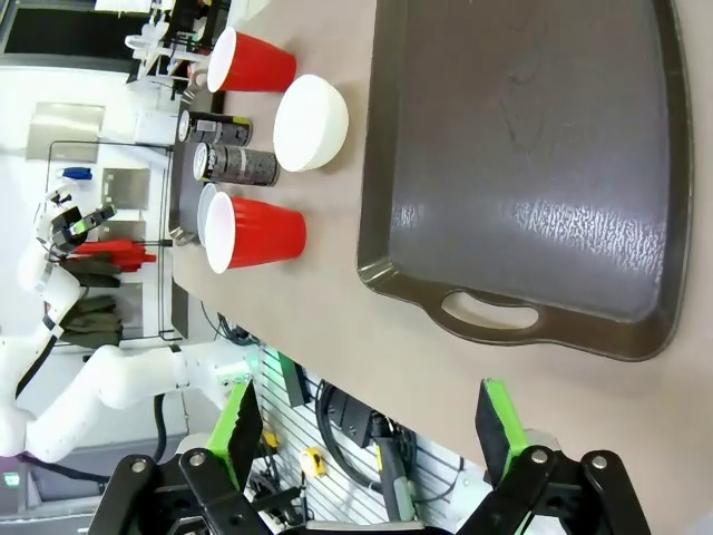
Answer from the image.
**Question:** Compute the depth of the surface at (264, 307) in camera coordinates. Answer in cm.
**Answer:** 60.6 centimetres.

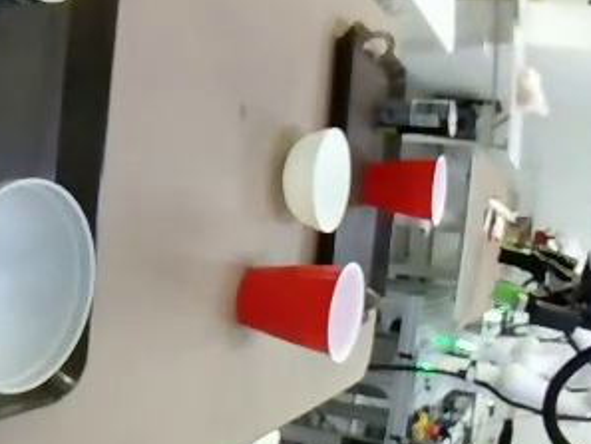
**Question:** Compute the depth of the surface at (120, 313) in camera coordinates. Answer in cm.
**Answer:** 53.1 centimetres.

